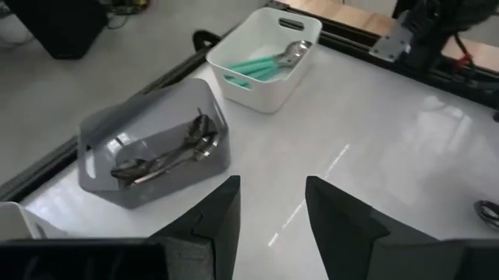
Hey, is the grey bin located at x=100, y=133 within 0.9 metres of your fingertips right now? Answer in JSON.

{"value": true}

